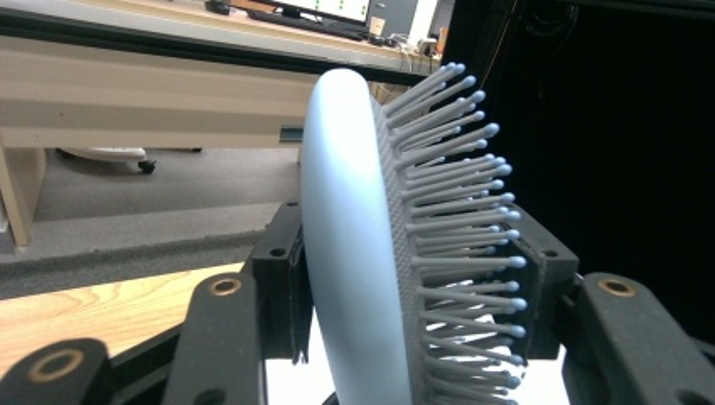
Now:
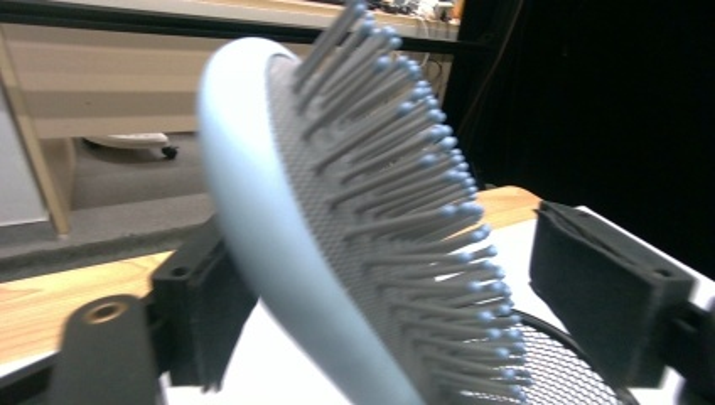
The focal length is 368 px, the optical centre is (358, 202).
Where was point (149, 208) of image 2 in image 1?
[118, 223]
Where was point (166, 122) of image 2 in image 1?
[147, 137]
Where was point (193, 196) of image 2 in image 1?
[166, 213]
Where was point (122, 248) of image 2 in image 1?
[84, 265]
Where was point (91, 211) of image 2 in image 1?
[56, 224]
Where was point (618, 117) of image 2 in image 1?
[588, 158]
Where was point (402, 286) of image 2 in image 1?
moved
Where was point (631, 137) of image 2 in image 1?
[600, 179]
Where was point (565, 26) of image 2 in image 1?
[541, 69]
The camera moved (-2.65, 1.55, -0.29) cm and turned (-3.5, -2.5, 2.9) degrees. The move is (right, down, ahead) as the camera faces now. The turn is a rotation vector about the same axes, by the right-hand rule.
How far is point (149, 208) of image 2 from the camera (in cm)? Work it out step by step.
Match in image 1: (118, 223)
Lens distortion: small
Corrected for the turn = (118, 223) rotated by (3.5, 2.5, -2.9) degrees = (142, 212)
Parallax in x = 142 - 149 = -7 px, too small to triangulate
Depth by eye ≈ 133.3 cm
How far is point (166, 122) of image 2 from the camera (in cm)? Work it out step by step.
Match in image 1: (147, 137)
Lens distortion: small
Corrected for the turn = (147, 137) rotated by (3.5, 2.5, -2.9) degrees = (162, 126)
Parallax in x = 162 - 166 = -4 px, too small to triangulate
Depth by eye ≈ 116.8 cm
